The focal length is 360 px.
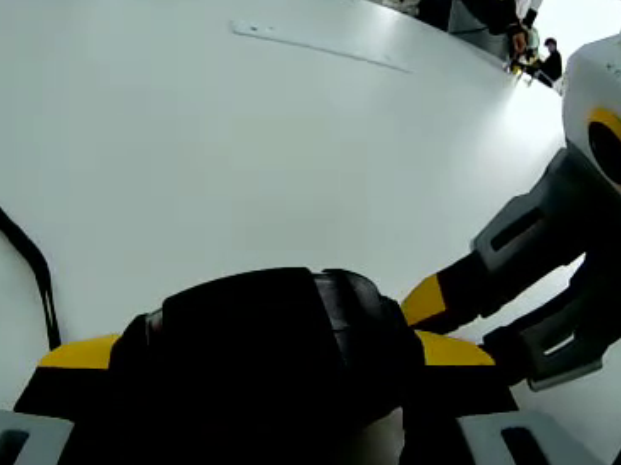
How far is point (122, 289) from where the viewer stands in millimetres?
155

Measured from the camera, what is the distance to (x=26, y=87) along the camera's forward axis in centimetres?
20.9

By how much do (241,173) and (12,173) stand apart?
0.155 meters

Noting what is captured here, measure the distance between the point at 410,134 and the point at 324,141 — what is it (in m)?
0.126

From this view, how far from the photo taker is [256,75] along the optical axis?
342 millimetres

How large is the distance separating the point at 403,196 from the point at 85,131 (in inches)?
9.83

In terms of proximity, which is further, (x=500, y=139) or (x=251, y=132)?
(x=500, y=139)

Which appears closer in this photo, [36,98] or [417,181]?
[36,98]

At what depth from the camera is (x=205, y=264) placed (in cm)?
18.3

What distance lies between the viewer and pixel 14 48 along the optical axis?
23.4cm

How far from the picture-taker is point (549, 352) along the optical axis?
110mm

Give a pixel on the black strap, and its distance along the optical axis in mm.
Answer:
(17, 235), 131 mm

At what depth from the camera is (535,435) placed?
5.8 cm

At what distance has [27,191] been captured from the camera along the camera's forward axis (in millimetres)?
160

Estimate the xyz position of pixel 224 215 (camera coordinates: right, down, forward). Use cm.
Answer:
(-5.1, -1.0, 20.9)

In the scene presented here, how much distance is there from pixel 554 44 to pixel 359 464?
5266 millimetres

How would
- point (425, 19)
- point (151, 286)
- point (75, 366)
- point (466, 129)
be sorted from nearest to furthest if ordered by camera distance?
point (75, 366)
point (151, 286)
point (466, 129)
point (425, 19)

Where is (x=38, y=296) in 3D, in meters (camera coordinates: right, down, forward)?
(-0.124, 0.035, 0.130)
